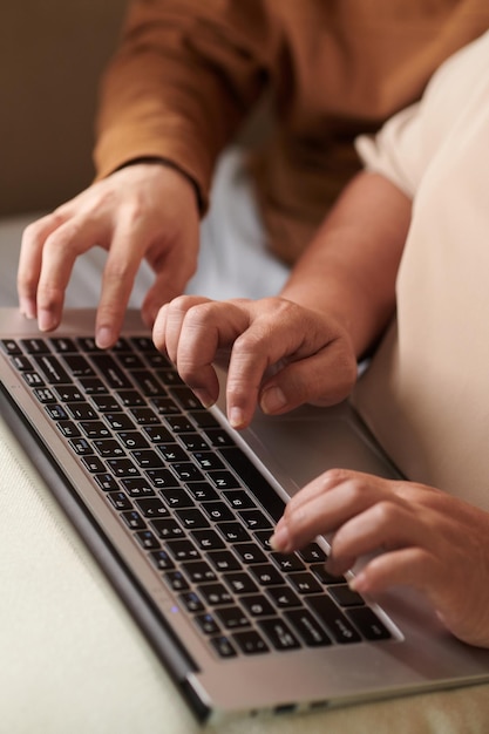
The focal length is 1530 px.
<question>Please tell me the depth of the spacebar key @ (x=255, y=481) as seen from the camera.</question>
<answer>Depth: 101.7 centimetres.</answer>
